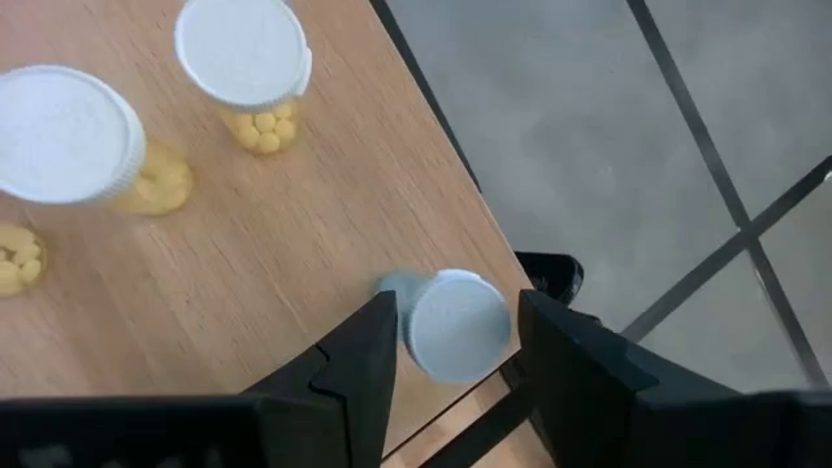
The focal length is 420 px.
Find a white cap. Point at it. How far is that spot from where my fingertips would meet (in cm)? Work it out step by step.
Where the fingertips would meet: at (466, 307), depth ~ 10.9 cm
White cap: at (70, 125), depth ~ 7.8 cm
Ahead = object depth - fingertip depth = 7.8 - 10.9 = -3.1 cm
Right of the fingertips ~ -7.7 cm
Down from the fingertips ~ -3.9 cm
Distance = sqrt(ahead**2 + right**2 + down**2) = sqrt((-3.1)**2 + (-7.7)**2 + (-3.9)**2) = 9.2 cm
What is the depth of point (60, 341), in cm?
12.7
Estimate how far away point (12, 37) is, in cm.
12.5
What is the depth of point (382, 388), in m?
0.084
